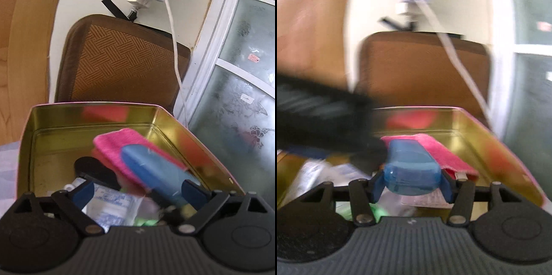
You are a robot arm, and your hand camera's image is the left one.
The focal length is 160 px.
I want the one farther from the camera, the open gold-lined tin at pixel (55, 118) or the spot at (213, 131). The spot at (213, 131).
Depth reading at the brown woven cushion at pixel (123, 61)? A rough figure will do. Approximately 31 centimetres.
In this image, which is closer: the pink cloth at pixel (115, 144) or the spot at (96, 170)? The spot at (96, 170).
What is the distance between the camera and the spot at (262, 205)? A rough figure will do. Approximately 6 centimetres.
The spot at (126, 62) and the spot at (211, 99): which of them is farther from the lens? The spot at (211, 99).
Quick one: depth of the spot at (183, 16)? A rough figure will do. Approximately 32 centimetres.
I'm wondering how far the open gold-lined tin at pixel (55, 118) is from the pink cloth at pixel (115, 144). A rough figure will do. Approximately 13 centimetres.
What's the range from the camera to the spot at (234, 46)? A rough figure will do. Approximately 33 centimetres.
